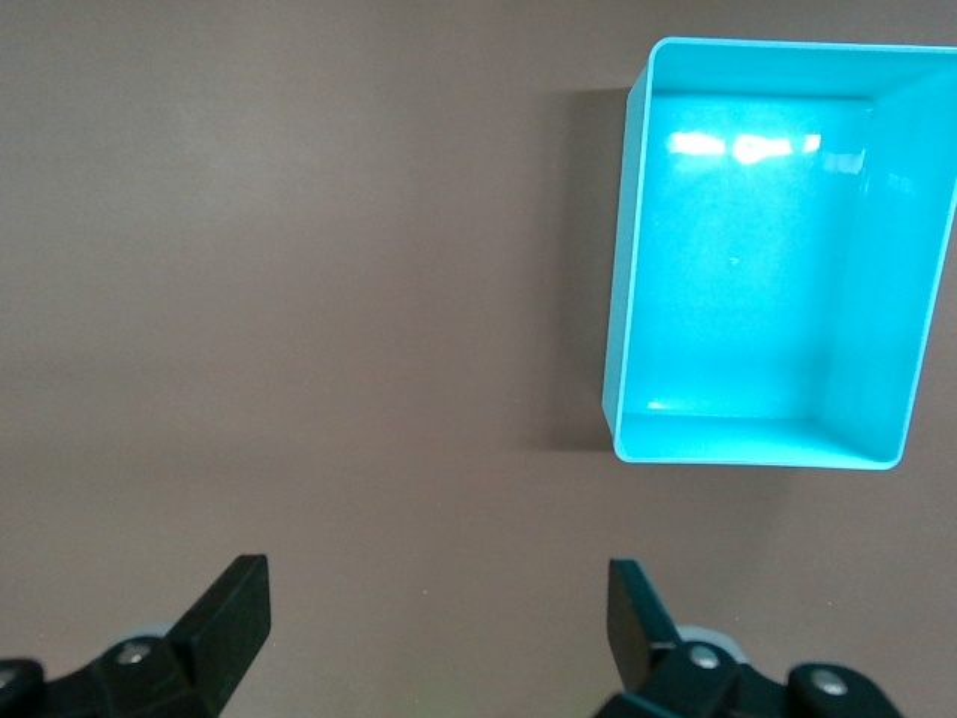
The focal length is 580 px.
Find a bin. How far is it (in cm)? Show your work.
Position in the image: (628, 269)
Edge pixels: (773, 466), (787, 43)
Apparent span = sqrt((787 - 773)**2 + (466 - 43)**2) = 423 px
Physical span ~ 31.8 cm
Depth = focal length * physical span / apparent span = 580 * 31.8 / 423 = 43.6 cm
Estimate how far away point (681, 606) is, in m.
0.622
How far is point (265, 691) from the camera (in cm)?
64.9
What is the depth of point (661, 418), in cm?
56.6
